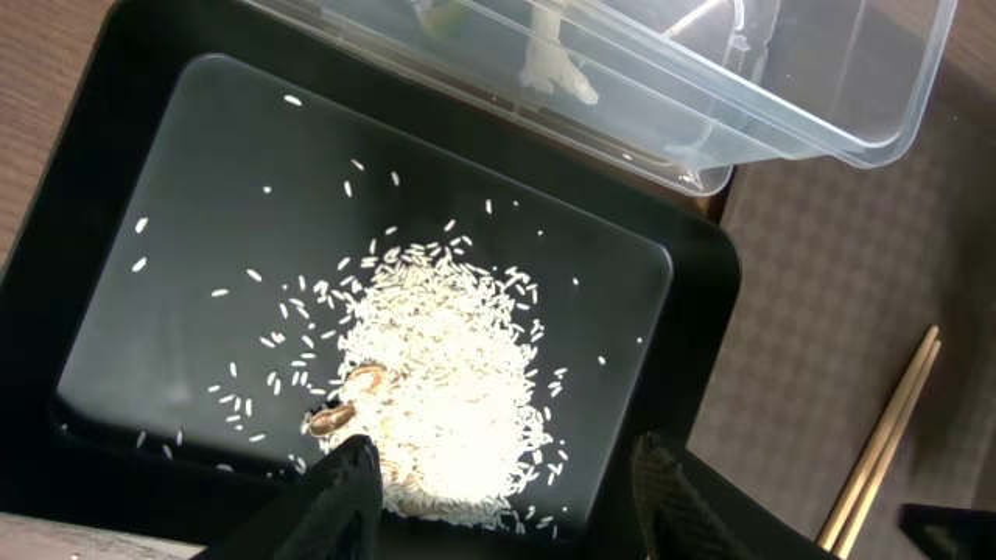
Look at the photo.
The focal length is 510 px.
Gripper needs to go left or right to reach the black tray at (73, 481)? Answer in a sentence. I'm going with left.
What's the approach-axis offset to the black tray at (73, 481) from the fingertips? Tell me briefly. Close to 0.061 m.
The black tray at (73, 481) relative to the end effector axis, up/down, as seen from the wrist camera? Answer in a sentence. You need 0.074 m down.
